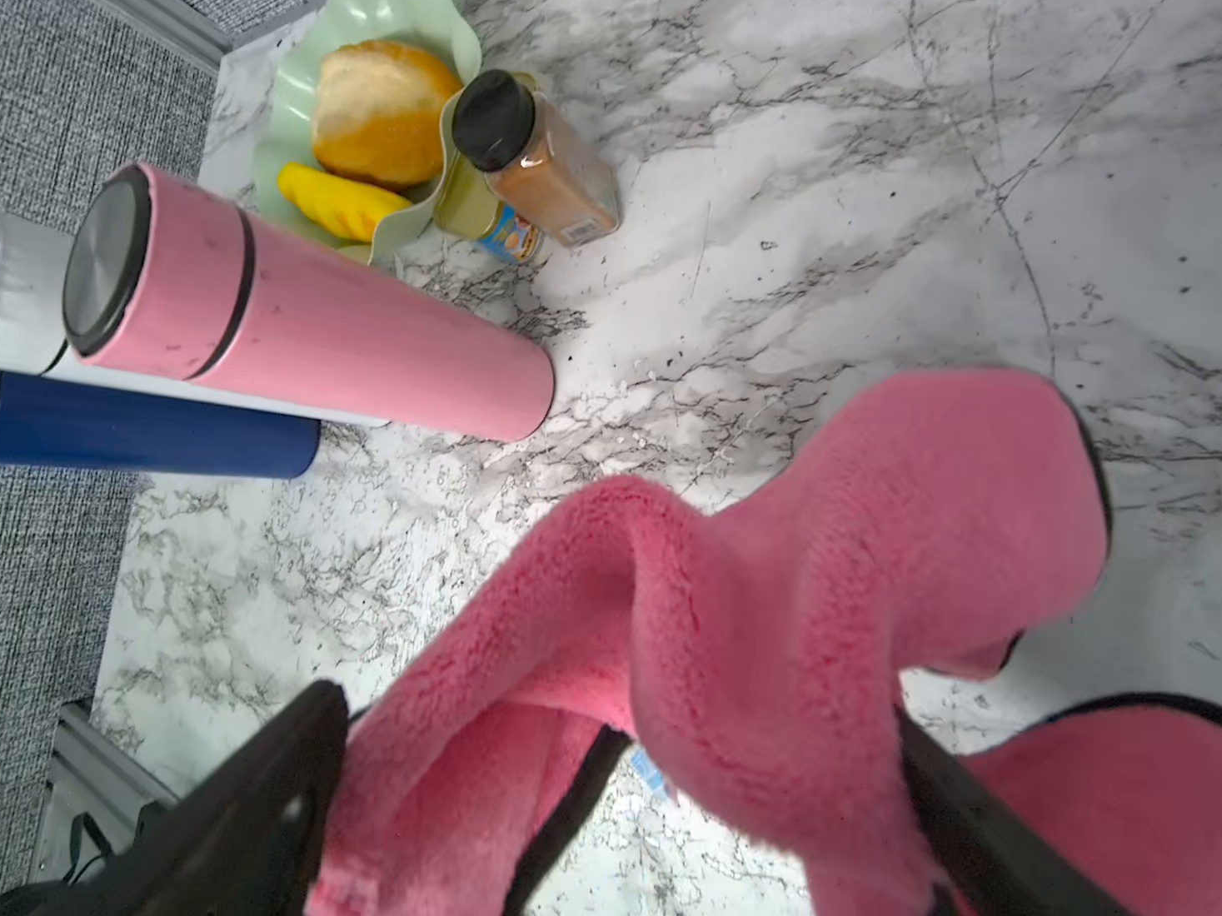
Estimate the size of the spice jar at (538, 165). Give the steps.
Physical span ≈ 10.7 cm
Edge pixels: (465, 88), (604, 235)
Apparent span = √((604 - 465)² + (235 - 88)²) = 202 px
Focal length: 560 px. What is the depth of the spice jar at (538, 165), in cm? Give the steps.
Depth = focal length × physical span / apparent span = 560 × 10.7 / 202 = 29.7 cm
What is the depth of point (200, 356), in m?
0.191
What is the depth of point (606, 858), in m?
0.290
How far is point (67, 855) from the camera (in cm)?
53.6
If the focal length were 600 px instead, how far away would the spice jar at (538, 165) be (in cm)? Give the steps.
Depth = focal length × physical span / apparent span = 600 × 10.7 / 202 = 31.8 cm
